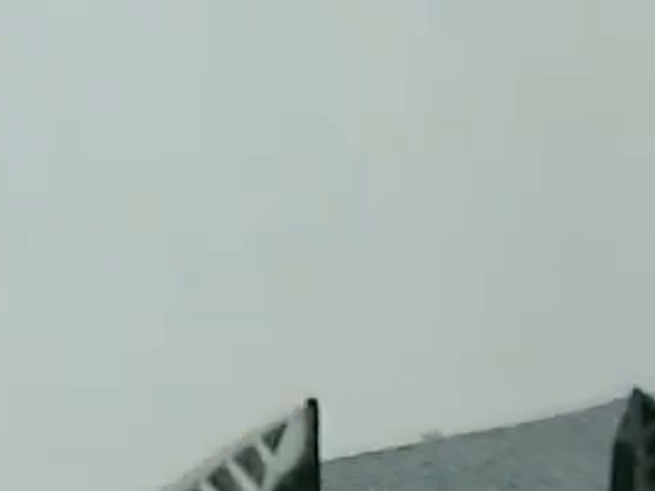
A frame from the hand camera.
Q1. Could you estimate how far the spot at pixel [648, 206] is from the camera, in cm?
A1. 63.0 cm.

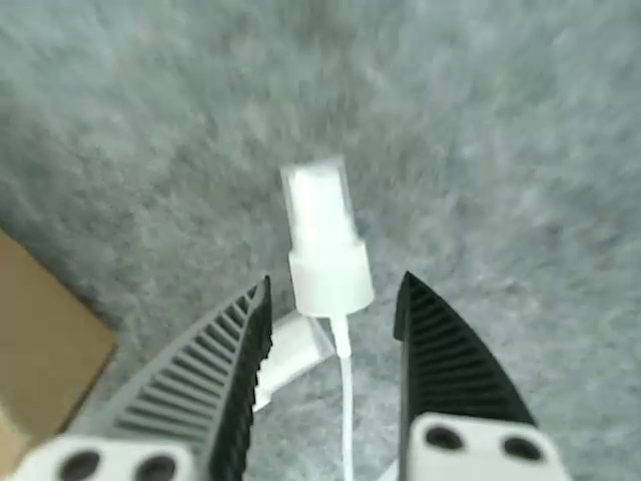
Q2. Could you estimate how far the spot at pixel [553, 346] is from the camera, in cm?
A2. 15.2 cm.

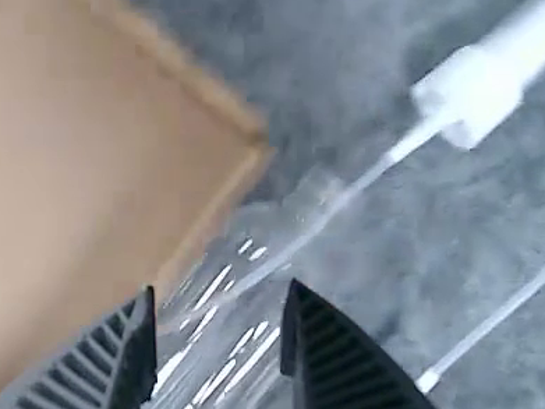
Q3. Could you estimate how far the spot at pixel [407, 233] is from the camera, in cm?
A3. 19.6 cm.

